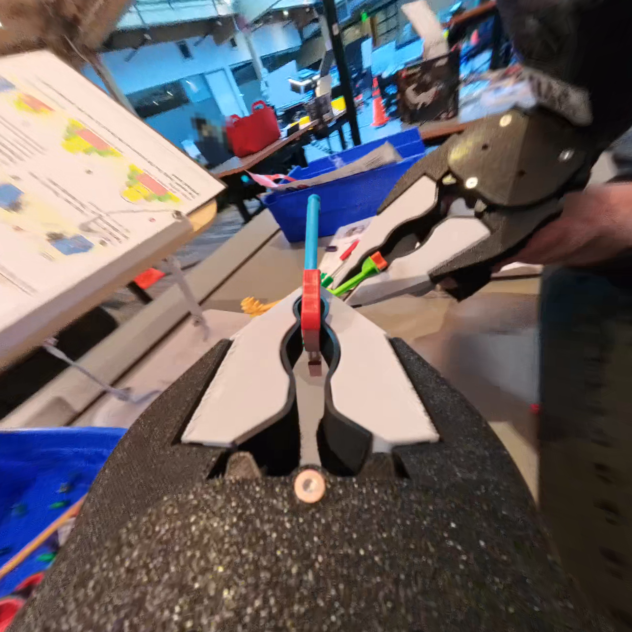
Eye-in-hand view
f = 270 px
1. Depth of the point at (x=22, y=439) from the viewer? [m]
0.229
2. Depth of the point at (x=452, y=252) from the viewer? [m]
0.163
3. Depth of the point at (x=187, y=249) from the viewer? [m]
3.581
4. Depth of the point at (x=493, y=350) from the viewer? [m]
0.248
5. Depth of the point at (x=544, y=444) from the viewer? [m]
0.177
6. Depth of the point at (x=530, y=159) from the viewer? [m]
0.150
